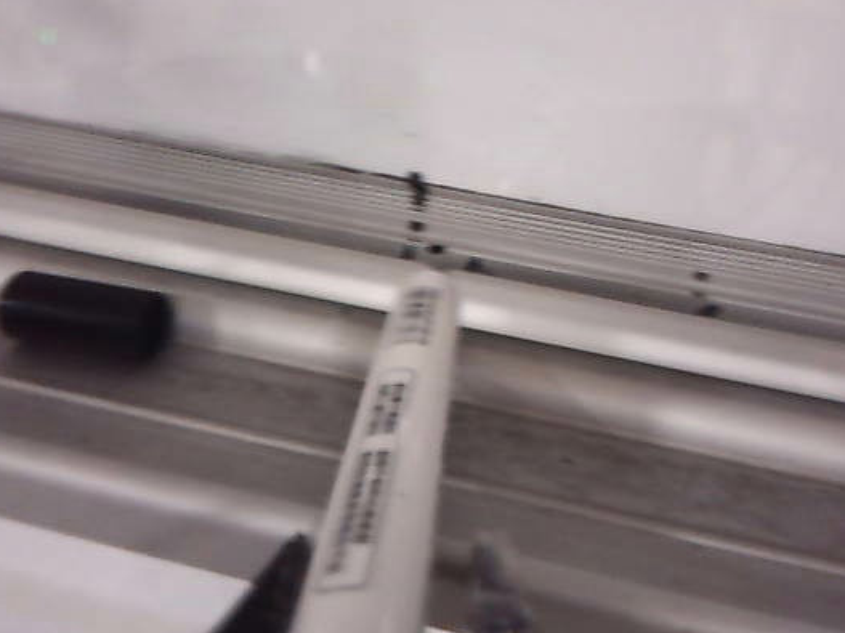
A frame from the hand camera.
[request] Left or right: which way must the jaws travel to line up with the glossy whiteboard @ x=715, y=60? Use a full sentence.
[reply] Horizontally, the glossy whiteboard @ x=715, y=60 is offset from the gripper to the right.
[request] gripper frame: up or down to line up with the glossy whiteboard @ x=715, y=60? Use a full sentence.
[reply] In the tool frame, pointing straight at the glossy whiteboard @ x=715, y=60 requires the gripper to move up.
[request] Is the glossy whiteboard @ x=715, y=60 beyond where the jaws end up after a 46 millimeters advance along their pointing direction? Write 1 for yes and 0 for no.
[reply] 1
